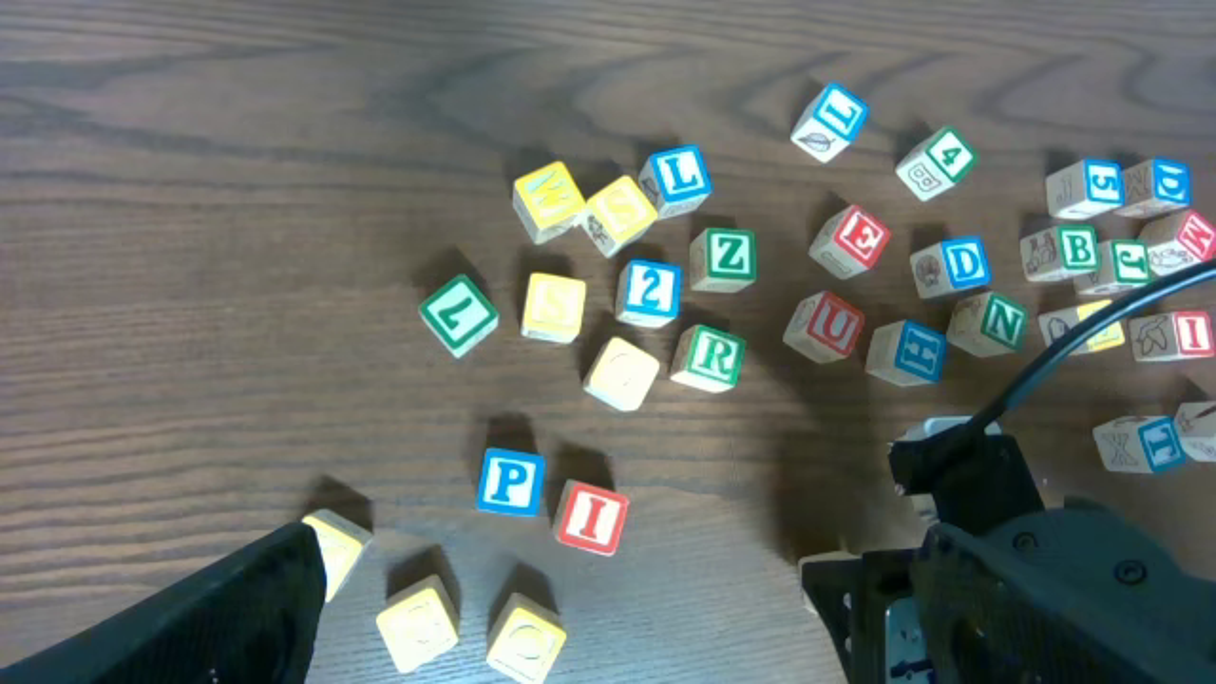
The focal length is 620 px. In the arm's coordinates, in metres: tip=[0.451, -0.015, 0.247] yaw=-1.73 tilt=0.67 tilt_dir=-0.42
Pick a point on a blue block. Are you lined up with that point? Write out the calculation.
Blue block: pixel (513, 468)
Spot straight below the gripper: (517, 491)
Gap right in the picture ≈ -0.003 m
Gap up in the picture ≈ 0.011 m
Picture right, in the arm's axes = (cos(yaw), sin(yaw)) = (cos(-1.73), sin(-1.73)) = (-0.159, -0.987)
Picture up, in the arm's axes = (-sin(yaw), cos(yaw)) = (0.987, -0.159)
Move = gap right × picture right + gap up × picture up = -0.003 × (-0.159, -0.987) + 0.011 × (0.987, -0.159) = (0.011, 0.001) m
Goal = tip + move = (0.451, -0.015) + (0.011, 0.001) = (0.462, -0.014) m
Distance to move = √(0.011² + 0.001²) = 0.011 m
Lined up (within 0.02 m)? 0.011 < 0.02, so yes
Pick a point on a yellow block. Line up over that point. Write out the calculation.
Yellow block: pixel (415, 624)
Spot straight below the gripper: (517, 491)
Gap right in the picture ≈ -0.046 m
Gap up in the picture ≈ -0.062 m
Picture right, in the arm's axes = (cos(yaw), sin(yaw)) = (cos(-1.73), sin(-1.73)) = (-0.159, -0.987)
Picture up, in the arm's axes = (-sin(yaw), cos(yaw)) = (0.987, -0.159)
Move = gap right × picture right + gap up × picture up = -0.046 × (-0.159, -0.987) + (-0.062) × (0.987, -0.159) = (-0.054, 0.055) m
Goal = tip + move = (0.451, -0.015) + (-0.054, 0.055) = (0.397, 0.040) m
Distance to move = √((-0.054)² + 0.055²) = 0.077 m
Lined up already (within 0.02 m)? 0.077 ≥ 0.02, so no
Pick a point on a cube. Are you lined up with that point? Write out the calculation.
Cube: pixel (724, 246)
Spot straight below the gripper: (517, 491)
Gap right in the picture ≈ 0.111 m
Gap up in the picture ≈ 0.136 m
Picture right, in the arm's axes = (cos(yaw), sin(yaw)) = (cos(-1.73), sin(-1.73)) = (-0.159, -0.987)
Picture up, in the arm's axes = (-sin(yaw), cos(yaw)) = (0.987, -0.159)
Move = gap right × picture right + gap up × picture up = 0.111 × (-0.159, -0.987) + 0.136 × (0.987, -0.159) = (0.117, -0.131) m
Goal = tip + move = (0.451, -0.015) + (0.117, -0.131) = (0.568, -0.146) m
Distance to move = √(0.117² + (-0.131)²) = 0.176 m
Lined up (within 0.02 m)? 0.176 ≥ 0.02, so no
